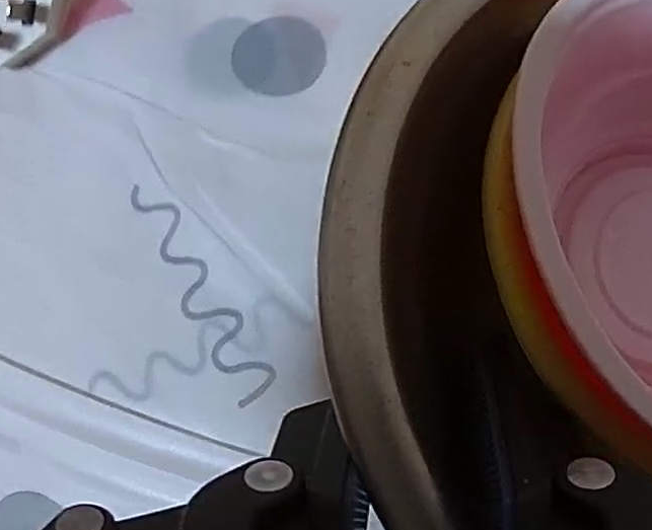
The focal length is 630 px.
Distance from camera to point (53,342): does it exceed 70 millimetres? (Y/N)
Y
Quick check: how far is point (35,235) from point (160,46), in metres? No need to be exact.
0.07 metres
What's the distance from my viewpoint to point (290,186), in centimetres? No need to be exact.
17 centimetres
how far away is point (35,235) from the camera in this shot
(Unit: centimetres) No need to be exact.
17 centimetres
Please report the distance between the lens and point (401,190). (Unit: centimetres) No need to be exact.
10 centimetres
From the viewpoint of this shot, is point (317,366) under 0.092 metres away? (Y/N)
N
